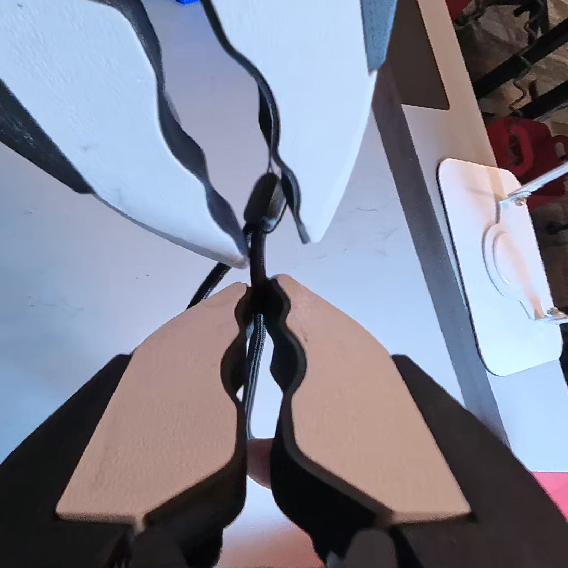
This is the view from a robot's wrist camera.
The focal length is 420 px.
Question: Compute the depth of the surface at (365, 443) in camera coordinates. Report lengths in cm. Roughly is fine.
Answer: 7

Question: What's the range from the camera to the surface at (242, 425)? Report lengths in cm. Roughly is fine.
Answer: 8

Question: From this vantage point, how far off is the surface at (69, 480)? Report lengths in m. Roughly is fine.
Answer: 0.06

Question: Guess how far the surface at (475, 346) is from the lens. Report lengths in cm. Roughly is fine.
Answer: 41

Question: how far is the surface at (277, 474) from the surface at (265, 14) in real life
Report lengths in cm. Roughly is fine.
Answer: 9

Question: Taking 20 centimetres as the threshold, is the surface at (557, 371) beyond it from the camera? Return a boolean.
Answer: True

